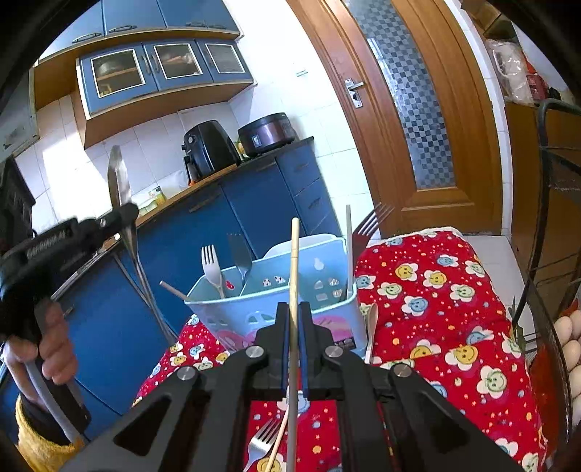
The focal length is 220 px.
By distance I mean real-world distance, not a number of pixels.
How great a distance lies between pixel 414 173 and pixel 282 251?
43.12 inches

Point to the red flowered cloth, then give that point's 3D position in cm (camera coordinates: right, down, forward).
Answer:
(436, 298), at (20.5, 6.5, 26.2)

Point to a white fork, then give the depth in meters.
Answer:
(211,265), 0.274 meters

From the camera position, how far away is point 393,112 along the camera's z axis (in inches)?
36.92

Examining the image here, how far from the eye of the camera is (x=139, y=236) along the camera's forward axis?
0.556 metres

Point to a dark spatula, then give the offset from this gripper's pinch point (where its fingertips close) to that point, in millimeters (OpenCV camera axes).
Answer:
(240, 258), offset (-61, -29, 129)

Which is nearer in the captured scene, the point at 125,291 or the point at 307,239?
the point at 307,239

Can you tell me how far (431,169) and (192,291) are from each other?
1299 millimetres

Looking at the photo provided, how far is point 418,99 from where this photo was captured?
0.826 meters

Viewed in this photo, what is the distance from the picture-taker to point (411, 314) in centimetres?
26.4

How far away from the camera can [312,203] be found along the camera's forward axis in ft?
4.323

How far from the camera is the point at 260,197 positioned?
0.977m

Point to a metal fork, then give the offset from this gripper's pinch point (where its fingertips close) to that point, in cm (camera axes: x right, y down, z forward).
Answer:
(260, 441), offset (-3.5, 17.2, 4.8)

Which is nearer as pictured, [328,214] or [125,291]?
[125,291]

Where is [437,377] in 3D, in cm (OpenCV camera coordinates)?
(14.9, 12.8, 16.4)

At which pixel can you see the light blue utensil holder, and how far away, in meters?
(254,312), 0.215 meters

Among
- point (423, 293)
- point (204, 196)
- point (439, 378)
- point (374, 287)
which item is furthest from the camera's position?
point (204, 196)

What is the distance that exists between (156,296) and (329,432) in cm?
63.5

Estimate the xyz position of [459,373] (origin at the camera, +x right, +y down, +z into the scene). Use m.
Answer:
(0.172, 0.124, 0.154)

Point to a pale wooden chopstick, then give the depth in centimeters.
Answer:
(295, 261), 14.3 centimeters

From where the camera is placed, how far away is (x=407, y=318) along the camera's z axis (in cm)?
26.3

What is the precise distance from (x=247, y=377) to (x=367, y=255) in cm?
36.6

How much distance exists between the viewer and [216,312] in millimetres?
227
